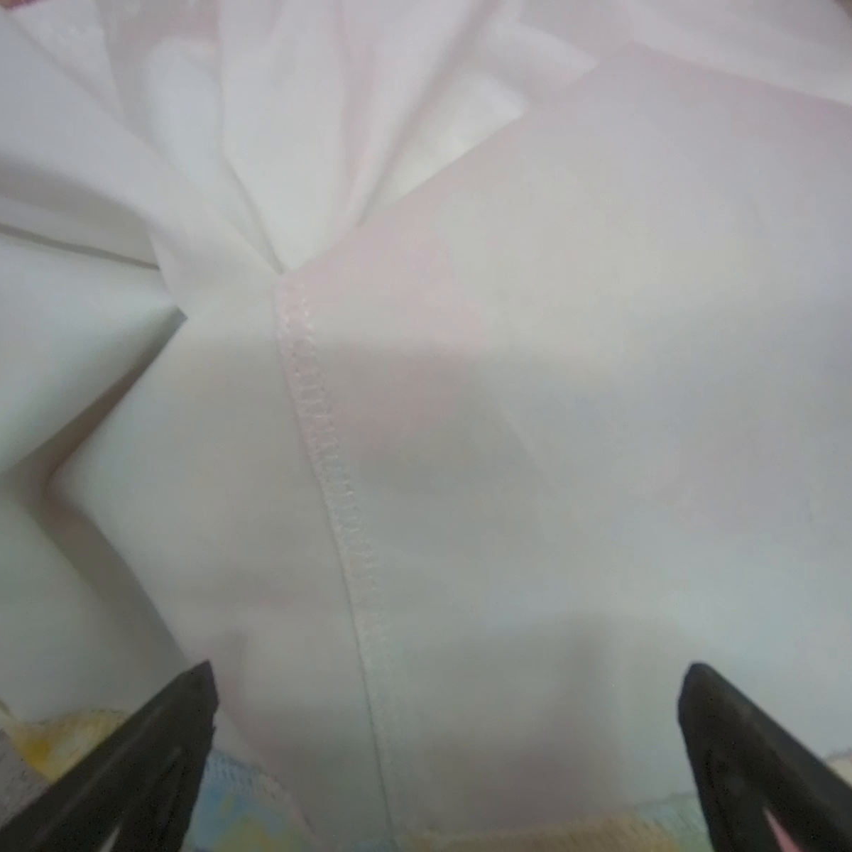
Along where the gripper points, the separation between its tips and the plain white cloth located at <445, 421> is 1 in.
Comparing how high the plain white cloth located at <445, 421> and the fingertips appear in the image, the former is higher.
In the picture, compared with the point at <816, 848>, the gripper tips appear higher.
